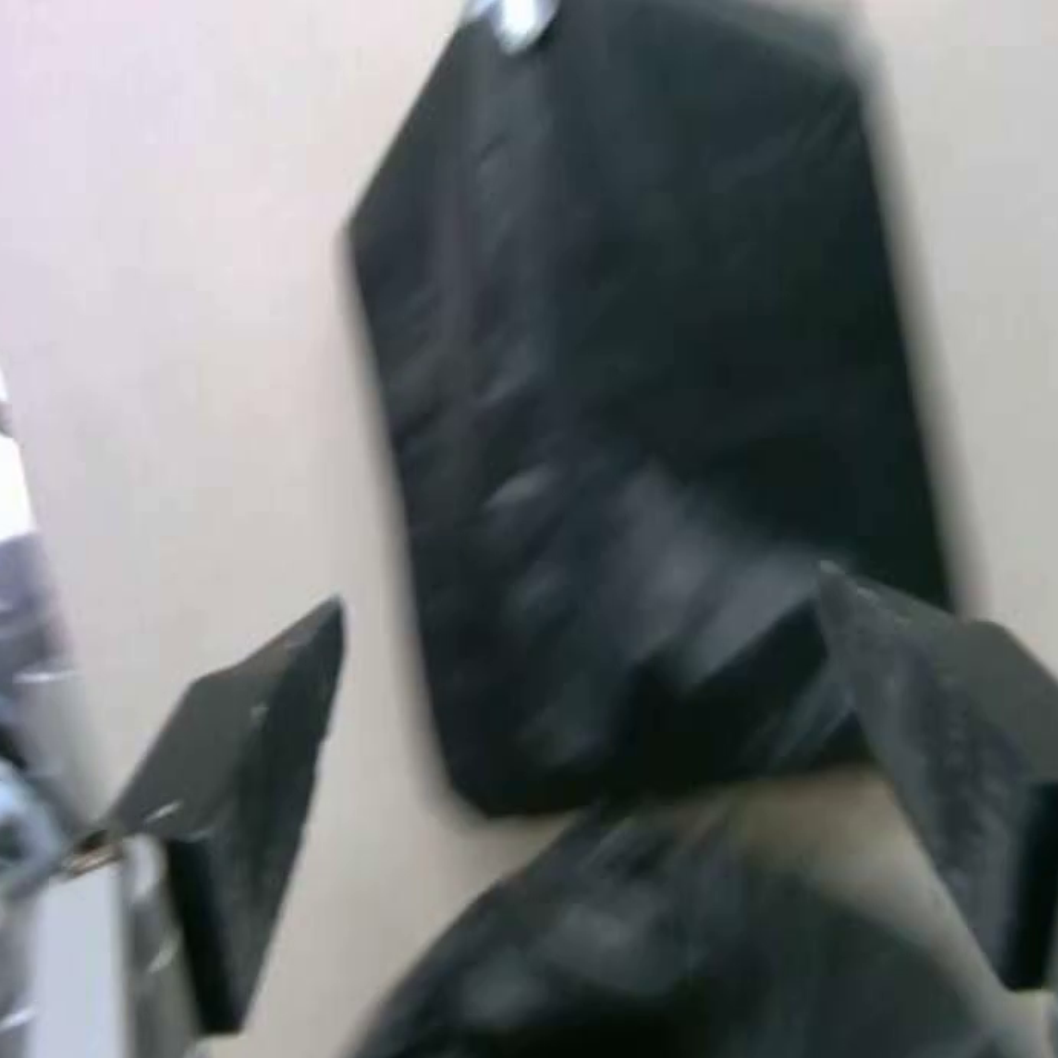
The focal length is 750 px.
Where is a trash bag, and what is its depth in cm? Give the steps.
Position in the image: (616, 231)
Edges: (389, 436), (904, 344)
Apparent span = √((904 - 389)² + (436 - 344)²) = 523 px
Real span ≈ 28.6 cm
Depth = focal length × real span / apparent span = 750 × 28.6 / 523 = 41.0 cm
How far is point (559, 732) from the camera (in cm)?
41.4
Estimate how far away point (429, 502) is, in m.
0.451
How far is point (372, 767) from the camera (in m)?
0.572
